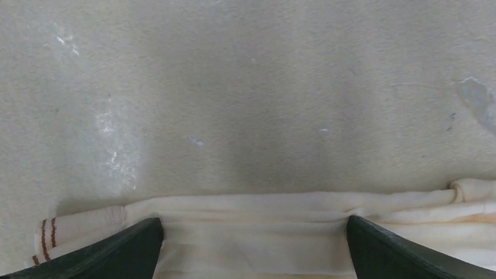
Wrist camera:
(1) Quick one: lateral offset from the jaws to the pale cloth at column 256, row 261? (Unit: centimeters)
Solution: Right by 0.2 cm.
(2) Find the distance between the pale cloth at column 256, row 261 and the camera. (Unit: centimeters)
Solution: ~15.3 cm.
